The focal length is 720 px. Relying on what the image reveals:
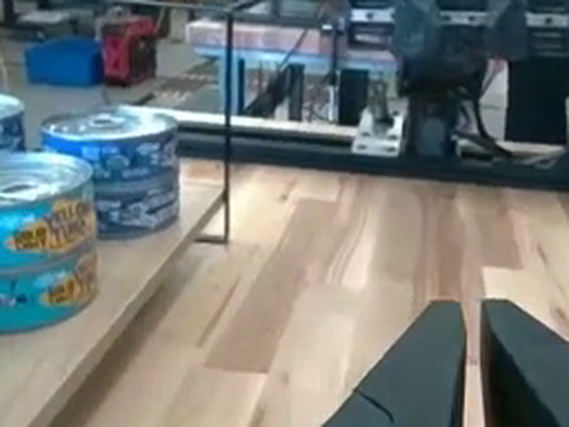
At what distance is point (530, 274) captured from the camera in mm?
539

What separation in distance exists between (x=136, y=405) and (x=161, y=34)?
12.646ft

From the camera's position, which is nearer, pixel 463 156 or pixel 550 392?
pixel 550 392

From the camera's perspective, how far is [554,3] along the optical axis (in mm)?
540

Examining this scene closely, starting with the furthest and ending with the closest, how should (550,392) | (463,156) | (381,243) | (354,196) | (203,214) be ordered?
1. (463,156)
2. (354,196)
3. (381,243)
4. (203,214)
5. (550,392)

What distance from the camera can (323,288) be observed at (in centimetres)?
51.7

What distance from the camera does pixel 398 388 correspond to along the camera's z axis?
0.243ft

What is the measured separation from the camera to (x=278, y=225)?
0.621 m

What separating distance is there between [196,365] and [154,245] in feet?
0.282

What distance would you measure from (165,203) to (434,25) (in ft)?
0.805

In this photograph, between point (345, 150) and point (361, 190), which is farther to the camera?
point (345, 150)

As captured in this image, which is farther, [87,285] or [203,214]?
[203,214]

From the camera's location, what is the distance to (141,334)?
0.459 meters

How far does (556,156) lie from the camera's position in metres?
0.741

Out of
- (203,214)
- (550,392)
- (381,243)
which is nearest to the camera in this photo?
(550,392)

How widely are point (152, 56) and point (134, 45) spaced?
0.112 m

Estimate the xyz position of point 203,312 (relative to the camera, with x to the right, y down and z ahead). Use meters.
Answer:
(-0.050, 0.064, 0.482)

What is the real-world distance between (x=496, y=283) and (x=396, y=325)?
106mm

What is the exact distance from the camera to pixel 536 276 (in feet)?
1.757

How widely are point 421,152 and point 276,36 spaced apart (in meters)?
1.331

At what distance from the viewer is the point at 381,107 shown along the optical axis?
84.6 centimetres

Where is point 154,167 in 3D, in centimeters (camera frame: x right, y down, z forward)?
(-7.9, -2.9, 47.6)

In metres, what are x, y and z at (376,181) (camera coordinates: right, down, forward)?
(0.096, -0.033, 0.737)
